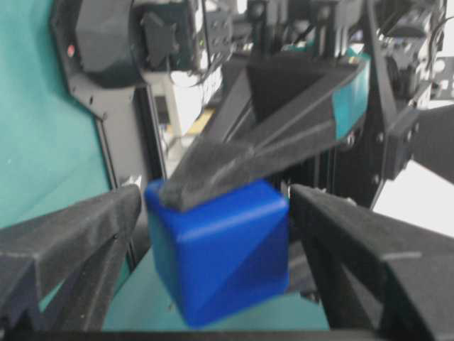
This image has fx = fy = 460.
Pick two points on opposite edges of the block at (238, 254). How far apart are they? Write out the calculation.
Real span: about 4.7 cm
Endpoints: (153, 255), (287, 254)
Apparent span = sqrt((287 - 153)^2 + (255 - 254)^2) = 134 px
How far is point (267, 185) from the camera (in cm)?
15.7
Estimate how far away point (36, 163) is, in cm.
48.3
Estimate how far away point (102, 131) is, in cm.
59.3
